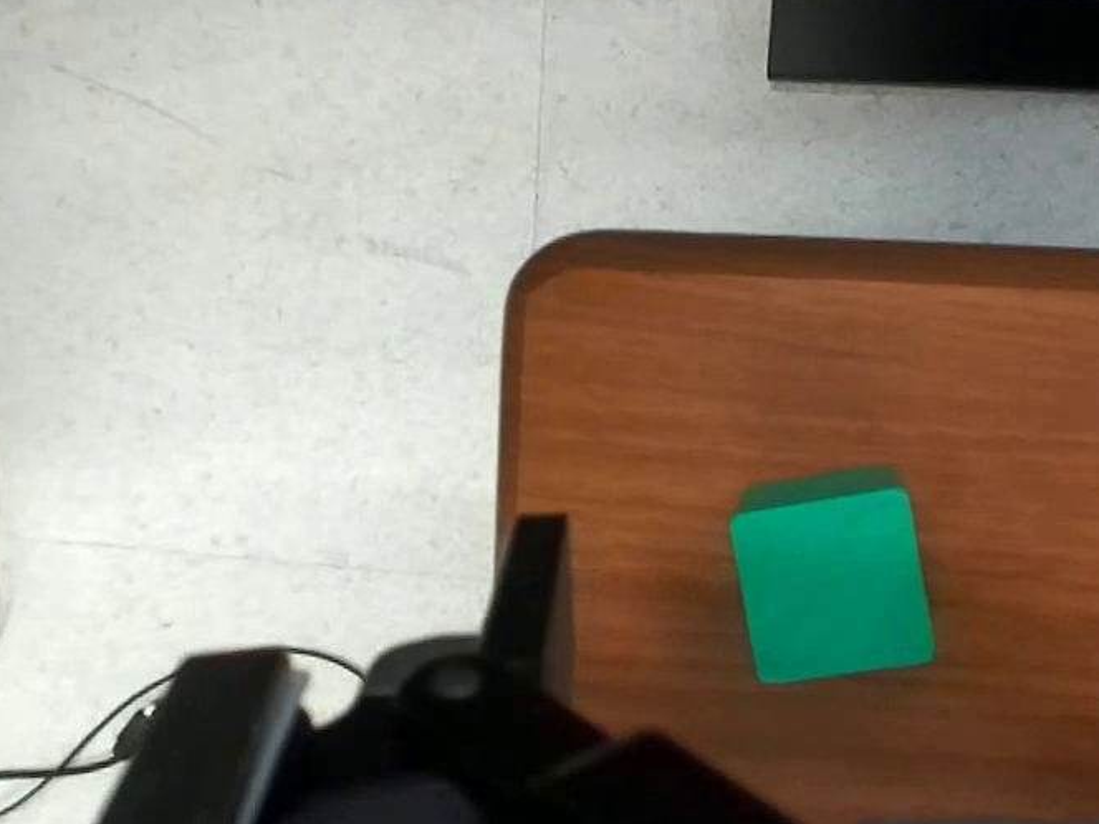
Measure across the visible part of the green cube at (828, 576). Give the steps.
Actual size ≈ 2.6 cm
Opposite edges: (741, 590), (919, 562)
Apparent size = √((919 − 741)² + (590 − 562)²) = 180 px
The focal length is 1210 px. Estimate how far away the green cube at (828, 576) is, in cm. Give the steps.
Distance from the camera = focal length × actual size ÷ apparent size = 1210 × 2.6 ÷ 180 = 17.5 cm
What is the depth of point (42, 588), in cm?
114.0
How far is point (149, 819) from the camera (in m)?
0.094
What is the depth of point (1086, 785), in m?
0.227
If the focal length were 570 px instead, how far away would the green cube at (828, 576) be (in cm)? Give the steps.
Distance from the camera = focal length × actual size ÷ apparent size = 570 × 2.6 ÷ 180 = 8.2 cm
